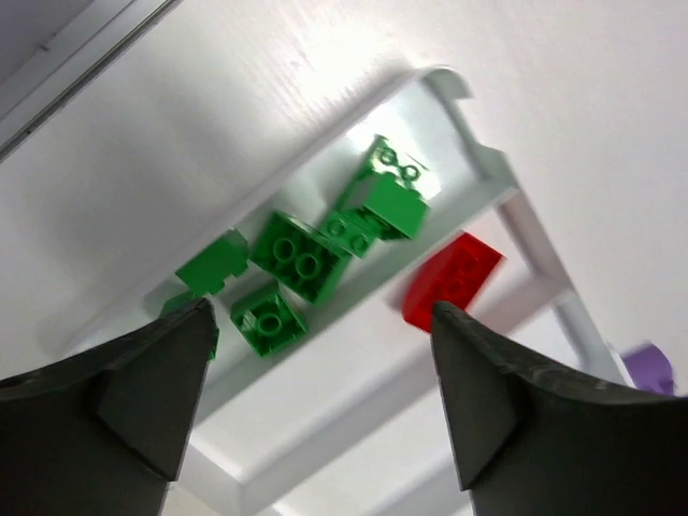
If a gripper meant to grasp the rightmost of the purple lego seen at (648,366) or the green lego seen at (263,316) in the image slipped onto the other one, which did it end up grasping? the green lego
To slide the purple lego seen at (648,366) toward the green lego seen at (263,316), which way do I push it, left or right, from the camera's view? left
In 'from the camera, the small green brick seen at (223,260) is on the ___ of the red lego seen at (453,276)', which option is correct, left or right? left
